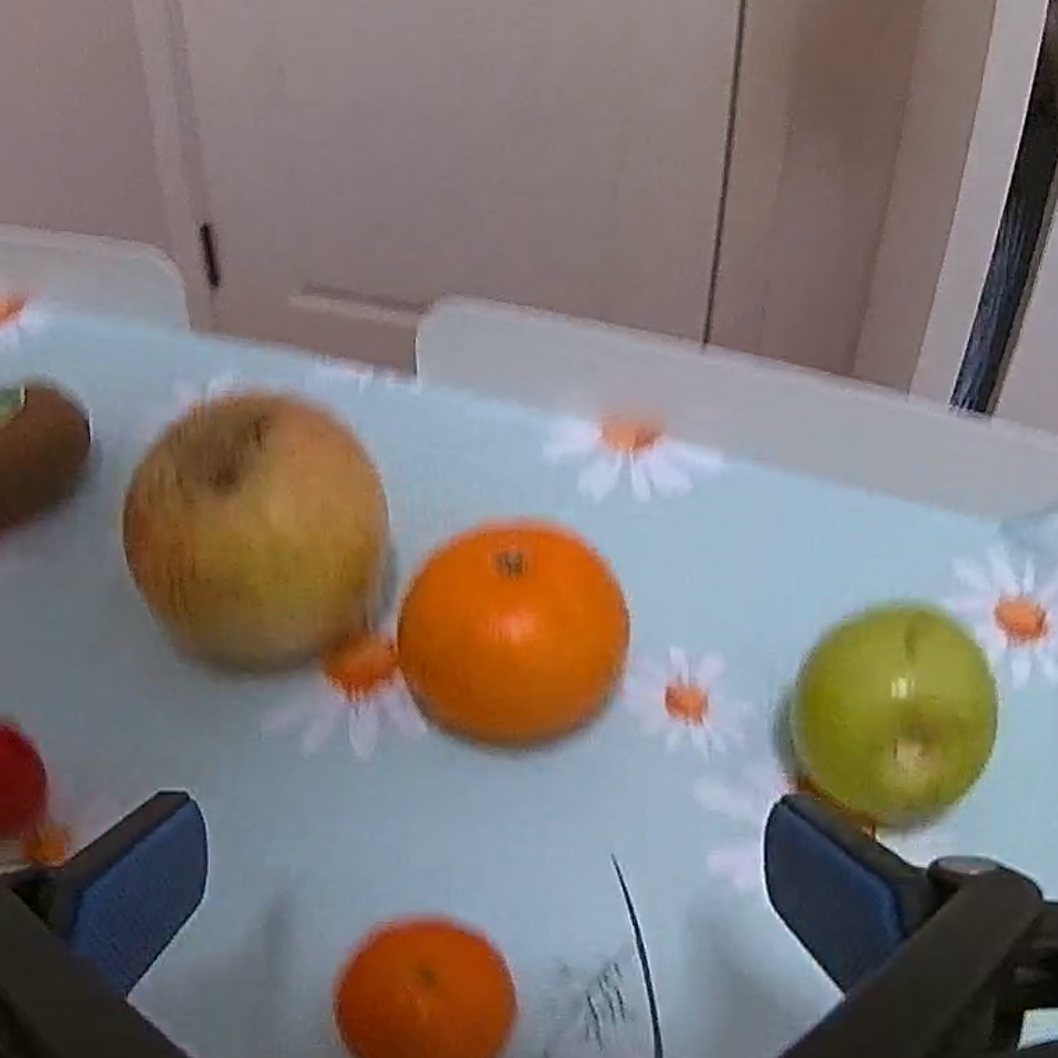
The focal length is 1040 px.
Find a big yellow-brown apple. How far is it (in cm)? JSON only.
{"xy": [257, 530], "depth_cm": 24.8}
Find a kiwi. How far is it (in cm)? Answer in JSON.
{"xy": [3, 453], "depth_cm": 31.4}
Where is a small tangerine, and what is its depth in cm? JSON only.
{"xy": [427, 1005], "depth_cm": 18.6}
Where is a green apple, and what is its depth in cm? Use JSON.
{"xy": [893, 713], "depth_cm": 22.3}
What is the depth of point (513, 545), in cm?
25.8
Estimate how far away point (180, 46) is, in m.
1.281
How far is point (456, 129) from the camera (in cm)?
123.4
